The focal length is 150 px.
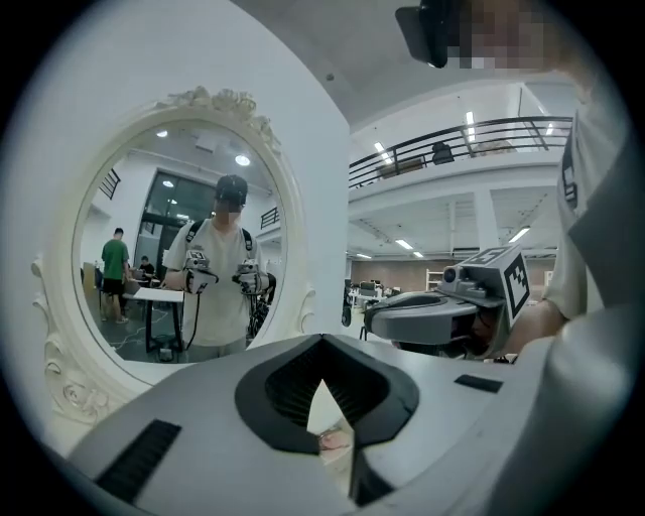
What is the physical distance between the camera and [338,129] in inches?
23.49

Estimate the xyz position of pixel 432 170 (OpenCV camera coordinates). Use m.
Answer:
(1.698, -1.332, 1.879)

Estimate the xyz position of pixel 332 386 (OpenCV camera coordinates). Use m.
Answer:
(0.006, 0.091, 0.088)

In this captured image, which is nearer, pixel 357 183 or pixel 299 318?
pixel 299 318

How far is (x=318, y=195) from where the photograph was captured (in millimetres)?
460

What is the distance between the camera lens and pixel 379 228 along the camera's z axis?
13.674ft

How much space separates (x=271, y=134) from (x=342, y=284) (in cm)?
52.3

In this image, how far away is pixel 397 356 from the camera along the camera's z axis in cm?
6.5

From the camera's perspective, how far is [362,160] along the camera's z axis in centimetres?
319.7

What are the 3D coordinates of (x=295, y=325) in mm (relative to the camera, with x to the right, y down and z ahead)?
(-68, 172, 361)

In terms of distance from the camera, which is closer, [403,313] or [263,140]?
[403,313]

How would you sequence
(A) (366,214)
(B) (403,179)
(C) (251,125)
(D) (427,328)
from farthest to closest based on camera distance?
(A) (366,214), (B) (403,179), (C) (251,125), (D) (427,328)

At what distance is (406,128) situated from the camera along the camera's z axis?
2827 mm

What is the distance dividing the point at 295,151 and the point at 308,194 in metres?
0.128

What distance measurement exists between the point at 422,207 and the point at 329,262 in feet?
8.792

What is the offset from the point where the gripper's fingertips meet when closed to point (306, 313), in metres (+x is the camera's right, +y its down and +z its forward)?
(-0.050, 0.097, 0.275)

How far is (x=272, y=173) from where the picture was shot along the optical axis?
0.341 m

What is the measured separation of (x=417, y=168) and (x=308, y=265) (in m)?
3.184

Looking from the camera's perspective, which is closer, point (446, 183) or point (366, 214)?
point (446, 183)

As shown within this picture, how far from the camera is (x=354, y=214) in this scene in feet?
10.203

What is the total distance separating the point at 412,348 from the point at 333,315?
1.312 ft

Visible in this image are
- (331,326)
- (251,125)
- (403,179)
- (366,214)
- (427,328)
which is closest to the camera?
(427,328)

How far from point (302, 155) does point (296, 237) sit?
0.250 metres

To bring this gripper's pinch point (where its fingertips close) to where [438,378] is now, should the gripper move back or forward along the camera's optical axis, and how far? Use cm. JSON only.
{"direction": "back", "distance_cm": 7.0}

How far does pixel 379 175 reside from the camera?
109.66 inches

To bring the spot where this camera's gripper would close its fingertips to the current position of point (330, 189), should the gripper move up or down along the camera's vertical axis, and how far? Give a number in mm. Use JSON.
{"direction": "up", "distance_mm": 291}

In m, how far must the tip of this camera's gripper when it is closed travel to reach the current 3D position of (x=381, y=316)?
0.044
